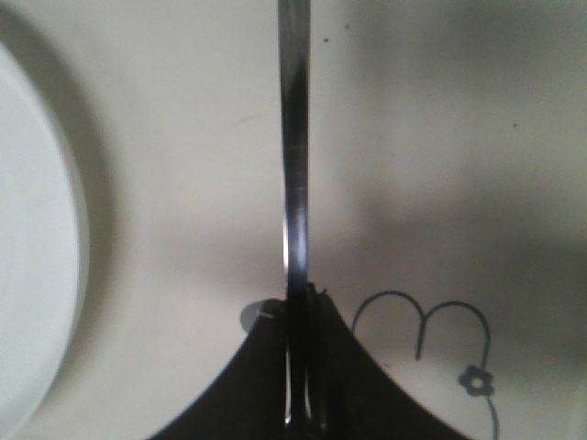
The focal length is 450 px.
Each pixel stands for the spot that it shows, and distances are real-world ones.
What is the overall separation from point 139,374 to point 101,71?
4.61 inches

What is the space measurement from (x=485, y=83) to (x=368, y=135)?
0.136ft

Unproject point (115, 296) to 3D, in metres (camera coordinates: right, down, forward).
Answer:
(-0.068, 0.034, 0.177)

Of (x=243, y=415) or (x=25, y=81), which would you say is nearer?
(x=243, y=415)

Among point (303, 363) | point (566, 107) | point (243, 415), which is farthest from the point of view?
point (566, 107)

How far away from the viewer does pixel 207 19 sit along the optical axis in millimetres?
163

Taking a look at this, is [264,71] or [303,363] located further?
[264,71]

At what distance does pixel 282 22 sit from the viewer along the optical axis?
0.370 ft

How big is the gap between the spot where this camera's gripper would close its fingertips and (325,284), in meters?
0.050

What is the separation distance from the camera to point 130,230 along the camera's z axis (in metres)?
0.173

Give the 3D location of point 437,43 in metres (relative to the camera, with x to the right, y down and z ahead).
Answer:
(0.050, -0.056, 0.153)

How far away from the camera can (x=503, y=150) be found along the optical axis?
0.153 meters

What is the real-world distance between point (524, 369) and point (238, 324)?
0.102 metres

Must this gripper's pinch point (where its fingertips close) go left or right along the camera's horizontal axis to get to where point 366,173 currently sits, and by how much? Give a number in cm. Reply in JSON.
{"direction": "right", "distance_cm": 2.4}

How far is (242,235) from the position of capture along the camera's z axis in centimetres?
16.8

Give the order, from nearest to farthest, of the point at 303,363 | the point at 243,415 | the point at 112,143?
1. the point at 243,415
2. the point at 303,363
3. the point at 112,143

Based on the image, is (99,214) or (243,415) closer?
(243,415)

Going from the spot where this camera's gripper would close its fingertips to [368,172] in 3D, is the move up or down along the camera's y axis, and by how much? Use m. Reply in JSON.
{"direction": "up", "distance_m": 0.045}

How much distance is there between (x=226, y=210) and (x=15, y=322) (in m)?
0.097

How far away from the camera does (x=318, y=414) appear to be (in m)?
0.091

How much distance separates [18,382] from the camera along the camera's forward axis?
0.180 m

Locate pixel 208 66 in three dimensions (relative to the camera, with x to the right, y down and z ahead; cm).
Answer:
(-3.0, -5.2, 16.4)

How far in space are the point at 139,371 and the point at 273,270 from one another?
0.222 ft

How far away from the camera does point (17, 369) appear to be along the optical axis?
181mm

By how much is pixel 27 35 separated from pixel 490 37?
0.543 ft

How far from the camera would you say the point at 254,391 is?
2.89 inches

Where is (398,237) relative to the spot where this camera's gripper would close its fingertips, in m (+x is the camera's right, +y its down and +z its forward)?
(0.035, -0.022, 0.044)
